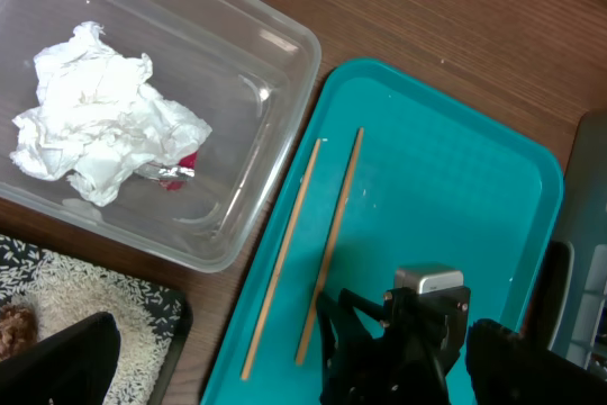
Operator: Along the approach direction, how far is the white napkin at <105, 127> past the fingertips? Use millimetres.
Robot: About 198 mm.
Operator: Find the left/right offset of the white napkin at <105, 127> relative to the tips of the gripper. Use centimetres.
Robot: Left: 14.2 cm.
